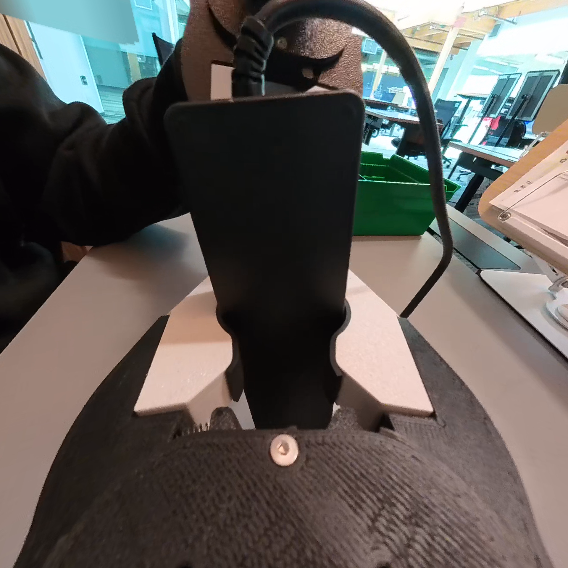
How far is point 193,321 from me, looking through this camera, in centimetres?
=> about 8.8 cm
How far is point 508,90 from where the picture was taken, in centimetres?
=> about 209.4 cm
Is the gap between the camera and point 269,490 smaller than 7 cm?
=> yep
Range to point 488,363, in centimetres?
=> about 25.6 cm
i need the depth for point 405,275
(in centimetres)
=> about 36.5 cm
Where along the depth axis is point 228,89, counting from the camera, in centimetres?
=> about 11.8 cm
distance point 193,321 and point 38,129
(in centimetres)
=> about 33.1 cm
